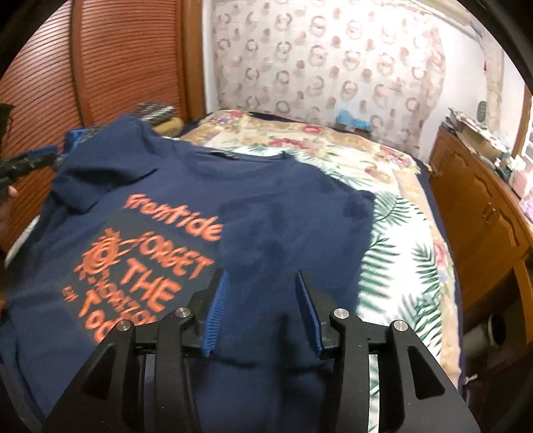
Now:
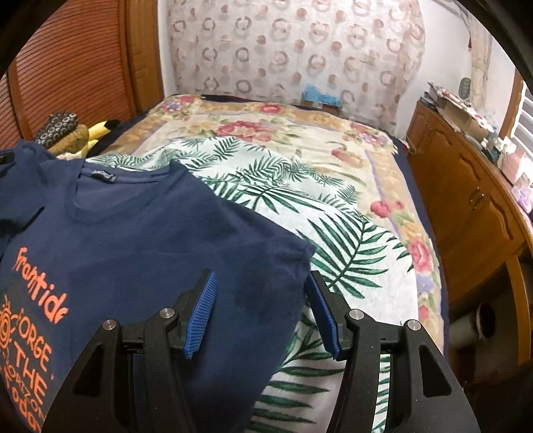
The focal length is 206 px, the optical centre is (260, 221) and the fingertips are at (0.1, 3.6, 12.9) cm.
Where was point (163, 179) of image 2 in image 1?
[280, 161]
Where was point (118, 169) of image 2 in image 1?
[233, 152]
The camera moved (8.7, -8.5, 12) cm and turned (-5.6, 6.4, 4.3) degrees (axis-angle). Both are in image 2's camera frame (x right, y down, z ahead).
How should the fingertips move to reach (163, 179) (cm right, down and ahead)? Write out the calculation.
Match in image 1: (280, 161)
Lens distortion: too large to triangulate
Estimated depth: about 18.9 cm
Right of the camera: about -9.9 cm
Down from the camera: about -4.2 cm
From the fingertips = (right, down, depth) - fingertips = (-9.9, -4.2, 18.9) - (0.1, 3.6, 12.9) = (-10.0, -7.8, 6.0) cm
Between the fingers? no
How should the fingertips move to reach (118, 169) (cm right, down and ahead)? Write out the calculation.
Match in image 1: (233, 152)
Lens distortion: too large to triangulate
Estimated depth: about 21.0 cm
Right of the camera: about -18.1 cm
Down from the camera: about -6.6 cm
From the fingertips = (right, down, depth) - fingertips = (-18.1, -6.6, 21.0) - (0.1, 3.6, 12.9) = (-18.2, -10.2, 8.1) cm
Between the fingers? no
